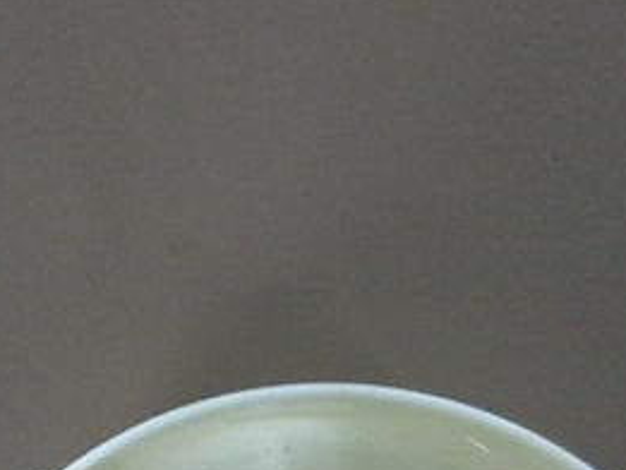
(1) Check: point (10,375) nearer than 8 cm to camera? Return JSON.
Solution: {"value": false}
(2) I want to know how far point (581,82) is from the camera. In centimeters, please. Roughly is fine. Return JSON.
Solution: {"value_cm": 20}
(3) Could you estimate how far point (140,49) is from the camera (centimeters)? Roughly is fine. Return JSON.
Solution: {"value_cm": 20}
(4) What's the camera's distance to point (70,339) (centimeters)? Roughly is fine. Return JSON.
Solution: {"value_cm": 20}
